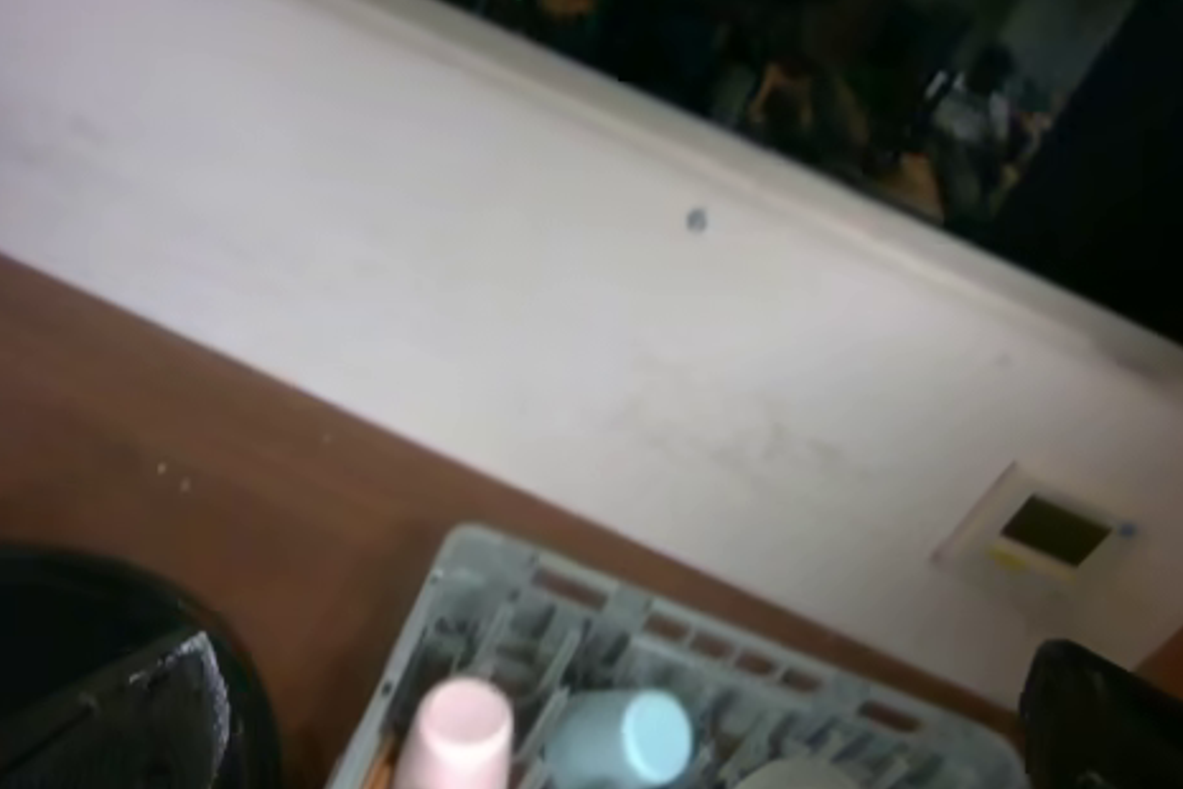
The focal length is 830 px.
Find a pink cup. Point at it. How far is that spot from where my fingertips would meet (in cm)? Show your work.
Where the fingertips would meet: at (609, 678), depth ≈ 9.5 cm
Pink cup: at (451, 780), depth ≈ 48.1 cm
Forward = object depth − fingertip depth = 48.1 − 9.5 = 38.6 cm
Right of the fingertips ≈ -9.3 cm
Down from the fingertips ≈ 20.2 cm
Straight-line distance = √(forward² + right² + down²) = √(38.6² + (-9.3)² + 20.2²) = 44.5 cm
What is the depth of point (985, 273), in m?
0.655
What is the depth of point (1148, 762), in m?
0.073
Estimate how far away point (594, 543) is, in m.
0.826
